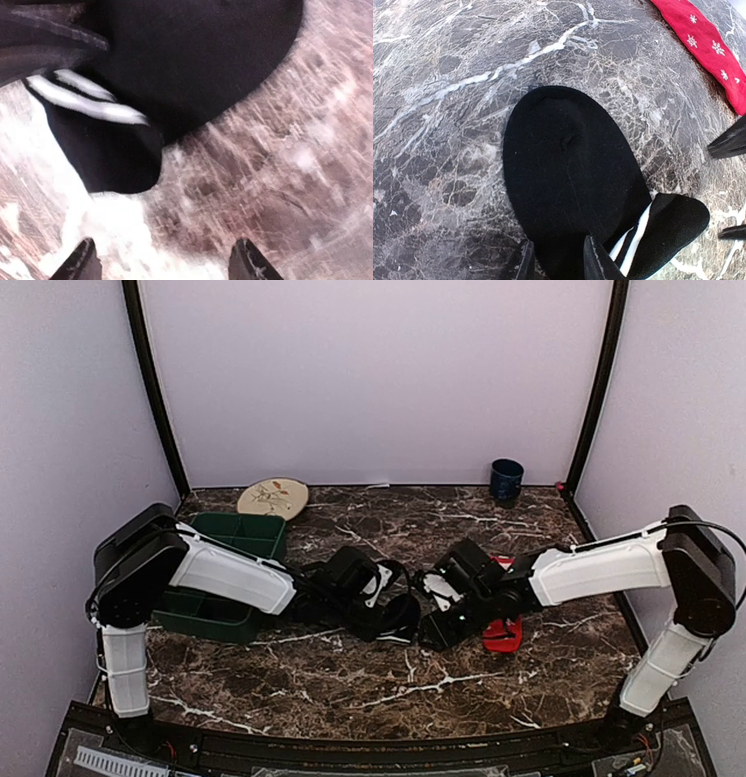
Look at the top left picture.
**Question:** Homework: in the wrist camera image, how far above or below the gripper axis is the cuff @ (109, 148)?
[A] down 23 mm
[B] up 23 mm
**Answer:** B

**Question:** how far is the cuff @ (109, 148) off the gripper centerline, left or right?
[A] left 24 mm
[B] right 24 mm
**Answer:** A

